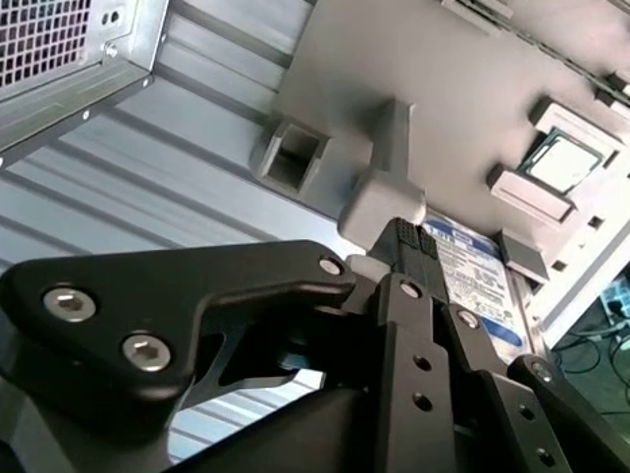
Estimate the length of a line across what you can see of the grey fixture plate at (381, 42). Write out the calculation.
Real size ≈ 22.0 cm
Edge pixels: (311, 14), (593, 214)
Apparent size = √((593 − 311)² + (214 − 14)²) = 346 px
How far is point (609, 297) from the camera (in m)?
1.344
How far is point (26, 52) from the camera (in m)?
0.217
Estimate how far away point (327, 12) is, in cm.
30.2
